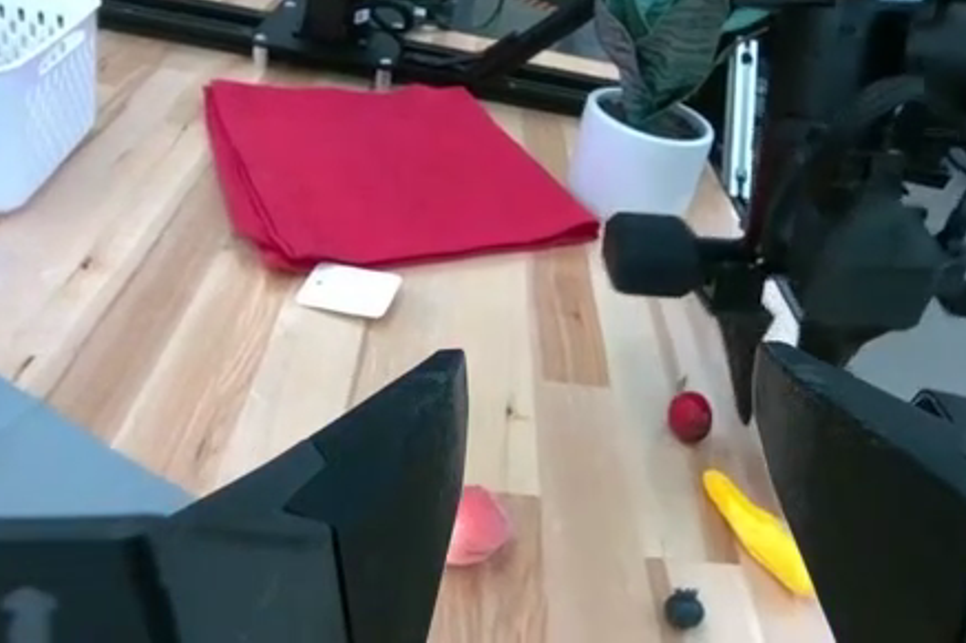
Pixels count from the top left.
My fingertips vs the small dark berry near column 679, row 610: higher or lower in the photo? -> higher
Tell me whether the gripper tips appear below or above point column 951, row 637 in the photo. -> above
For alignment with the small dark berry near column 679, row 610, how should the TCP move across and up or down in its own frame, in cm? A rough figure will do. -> right by 4 cm; down by 17 cm
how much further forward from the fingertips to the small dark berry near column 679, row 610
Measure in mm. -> 114 mm
